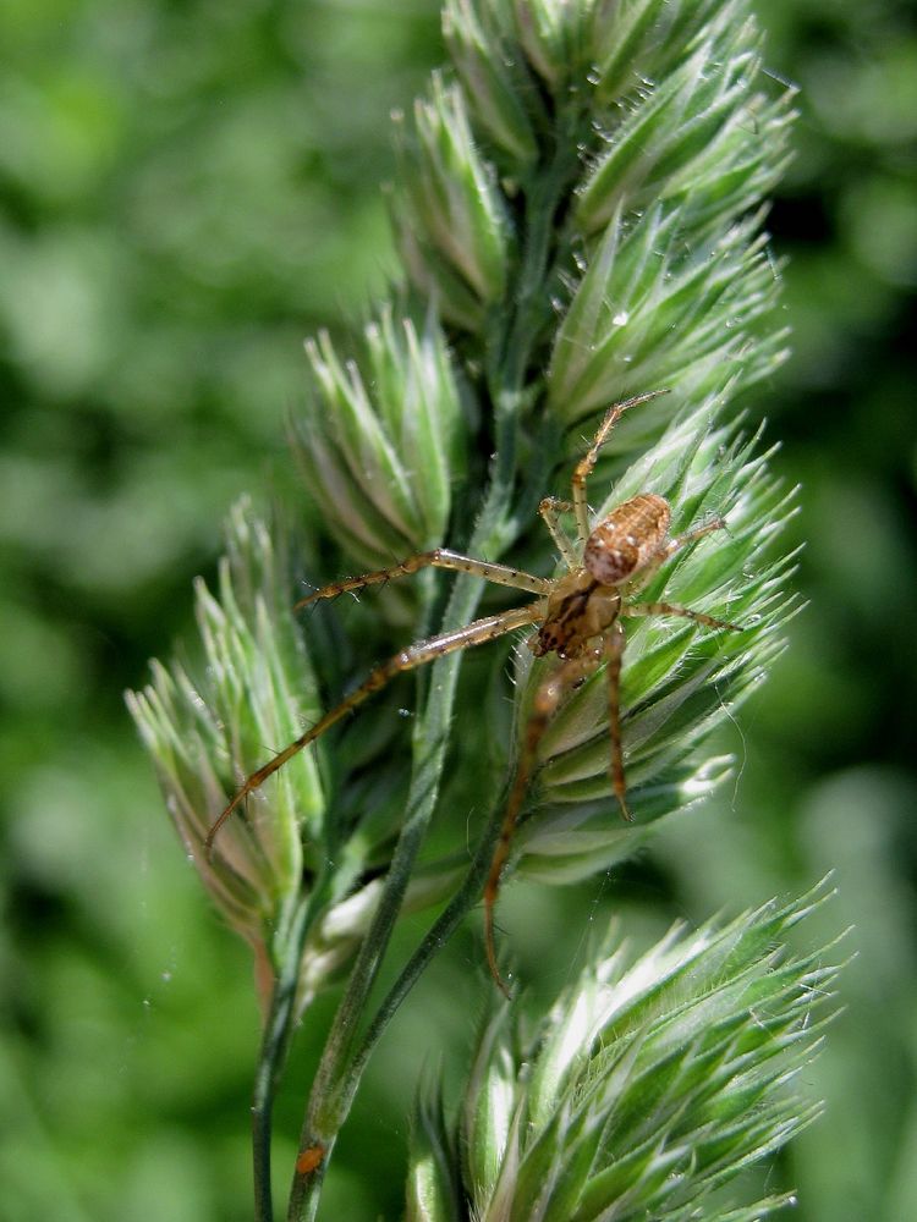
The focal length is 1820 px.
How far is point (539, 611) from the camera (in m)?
0.055
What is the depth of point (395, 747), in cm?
5.2
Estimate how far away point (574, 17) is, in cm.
5.0
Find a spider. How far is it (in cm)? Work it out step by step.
Position in the image: (558, 631)
Opposite edges: (210, 846), (665, 504)
Size in the image = √((665 - 210)² + (846 - 504)²) = 569 px
True size ≈ 1.6 cm
Distance from the camera = focal length · true size / size in the image = 1820 · 1.6 / 569 = 5.1 cm
